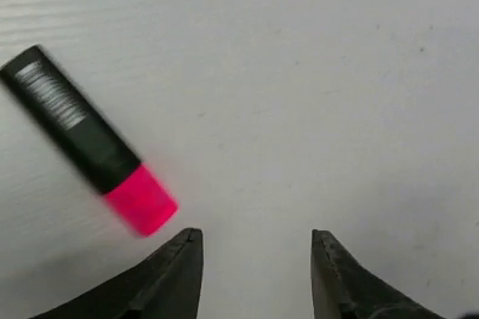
The marker seen at (32, 78) is approximately 2 cm in width.
The length of the marker seen at (32, 78) is about 10 cm.
The depth of the marker seen at (32, 78) is 21 cm.
